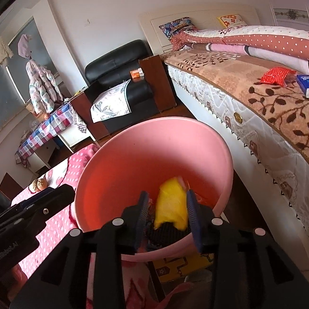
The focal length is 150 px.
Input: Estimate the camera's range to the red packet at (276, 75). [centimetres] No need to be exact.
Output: 21 cm
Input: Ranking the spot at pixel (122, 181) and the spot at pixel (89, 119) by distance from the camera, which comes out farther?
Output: the spot at pixel (89, 119)
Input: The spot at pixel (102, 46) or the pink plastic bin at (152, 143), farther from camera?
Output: the spot at pixel (102, 46)
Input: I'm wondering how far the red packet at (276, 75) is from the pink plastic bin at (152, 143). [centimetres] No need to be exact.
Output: 33 cm
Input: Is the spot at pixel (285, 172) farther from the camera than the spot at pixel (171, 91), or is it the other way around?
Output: the spot at pixel (171, 91)
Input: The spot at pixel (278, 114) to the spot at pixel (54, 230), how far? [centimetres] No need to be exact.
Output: 49 cm
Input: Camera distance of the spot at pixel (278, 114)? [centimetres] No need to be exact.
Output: 20 cm
